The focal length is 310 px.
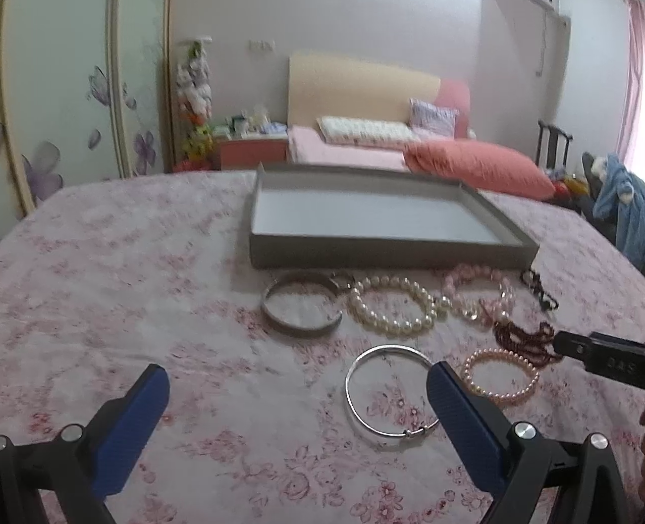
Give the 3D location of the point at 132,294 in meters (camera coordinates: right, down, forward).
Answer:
(-0.161, 0.026, 0.228)

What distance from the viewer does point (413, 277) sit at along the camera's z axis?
286 mm

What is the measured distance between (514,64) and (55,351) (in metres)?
3.346

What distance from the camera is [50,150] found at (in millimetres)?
719

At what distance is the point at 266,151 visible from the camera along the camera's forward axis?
6.360 feet

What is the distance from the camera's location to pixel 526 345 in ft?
0.726

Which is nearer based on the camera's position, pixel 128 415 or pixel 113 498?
pixel 128 415

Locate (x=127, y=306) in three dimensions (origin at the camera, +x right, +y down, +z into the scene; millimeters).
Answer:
(-158, 35, 215)

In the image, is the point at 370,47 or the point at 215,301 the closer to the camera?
the point at 215,301

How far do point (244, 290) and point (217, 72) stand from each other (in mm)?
2249

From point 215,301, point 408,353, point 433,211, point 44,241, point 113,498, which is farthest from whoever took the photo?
point 433,211

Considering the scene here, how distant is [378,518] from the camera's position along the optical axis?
114mm

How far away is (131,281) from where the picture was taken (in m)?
0.240

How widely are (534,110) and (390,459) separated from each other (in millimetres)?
3427

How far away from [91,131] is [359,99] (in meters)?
1.794

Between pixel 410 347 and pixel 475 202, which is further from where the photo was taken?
pixel 475 202

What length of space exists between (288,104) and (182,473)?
2289mm

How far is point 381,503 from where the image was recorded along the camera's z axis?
0.398 feet

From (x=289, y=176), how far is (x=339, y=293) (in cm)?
23.7

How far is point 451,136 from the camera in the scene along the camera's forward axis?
2.186 meters

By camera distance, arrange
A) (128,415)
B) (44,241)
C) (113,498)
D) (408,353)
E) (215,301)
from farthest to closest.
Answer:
(44,241) → (215,301) → (408,353) → (113,498) → (128,415)

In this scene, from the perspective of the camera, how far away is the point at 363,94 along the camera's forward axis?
206.6 centimetres

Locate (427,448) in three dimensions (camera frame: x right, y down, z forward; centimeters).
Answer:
(6.3, 10.7, 14.9)
